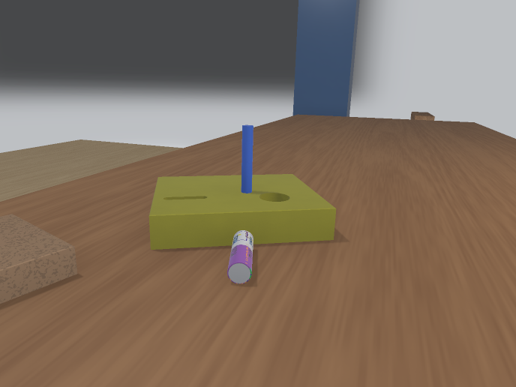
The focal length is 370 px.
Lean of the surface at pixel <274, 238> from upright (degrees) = 0
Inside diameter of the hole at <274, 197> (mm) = 25
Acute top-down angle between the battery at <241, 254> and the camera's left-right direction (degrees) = 89
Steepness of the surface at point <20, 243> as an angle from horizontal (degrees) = 0
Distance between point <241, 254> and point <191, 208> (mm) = 64
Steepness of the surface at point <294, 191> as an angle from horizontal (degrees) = 0
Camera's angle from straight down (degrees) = 74
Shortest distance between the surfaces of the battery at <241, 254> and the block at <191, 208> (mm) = 5
